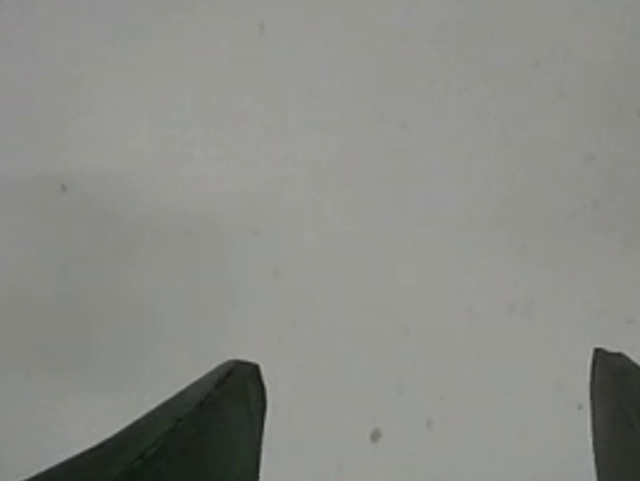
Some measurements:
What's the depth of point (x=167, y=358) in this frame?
41.8 cm

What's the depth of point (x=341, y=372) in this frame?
35.1 cm

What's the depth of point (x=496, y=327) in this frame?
30.7 cm

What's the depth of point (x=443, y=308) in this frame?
32.2 cm

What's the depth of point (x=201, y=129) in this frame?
41.5 cm

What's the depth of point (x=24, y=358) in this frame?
49.0 cm

